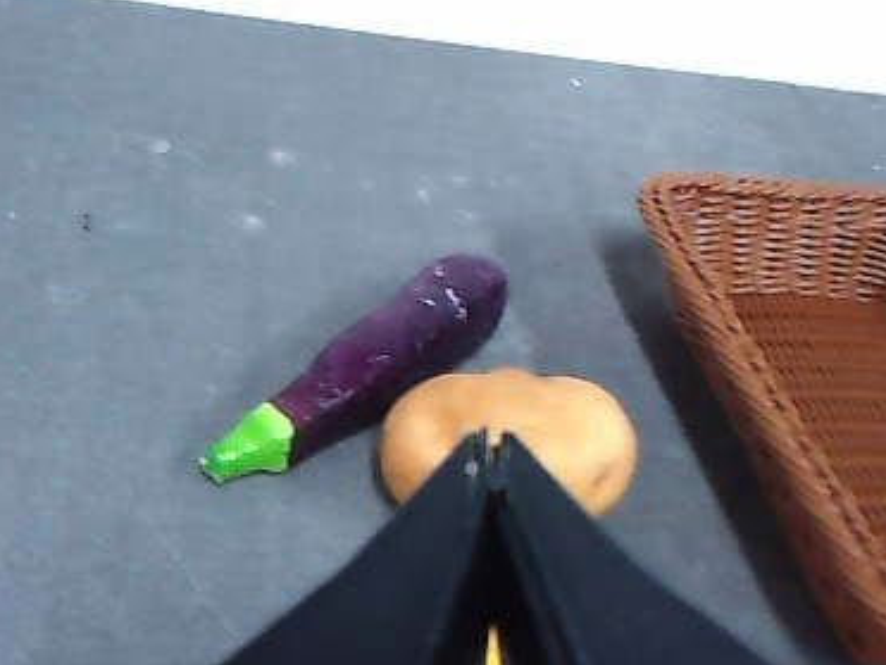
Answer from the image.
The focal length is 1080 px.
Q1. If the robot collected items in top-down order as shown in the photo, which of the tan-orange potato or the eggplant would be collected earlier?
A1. the eggplant

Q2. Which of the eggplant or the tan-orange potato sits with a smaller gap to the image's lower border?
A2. the tan-orange potato

